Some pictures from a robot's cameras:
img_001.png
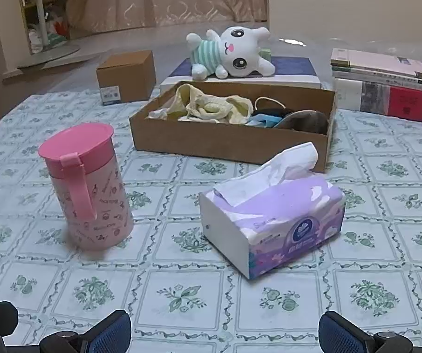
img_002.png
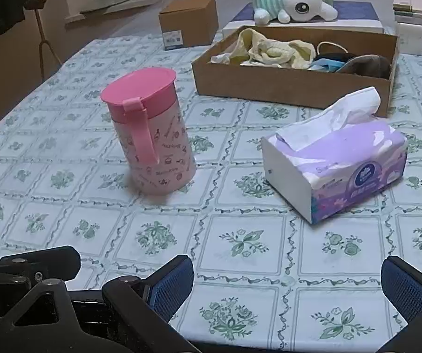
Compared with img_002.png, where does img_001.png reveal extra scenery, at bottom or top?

Top.

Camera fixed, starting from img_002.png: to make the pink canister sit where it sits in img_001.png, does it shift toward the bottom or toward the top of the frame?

Toward the bottom.

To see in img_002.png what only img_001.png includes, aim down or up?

Up.

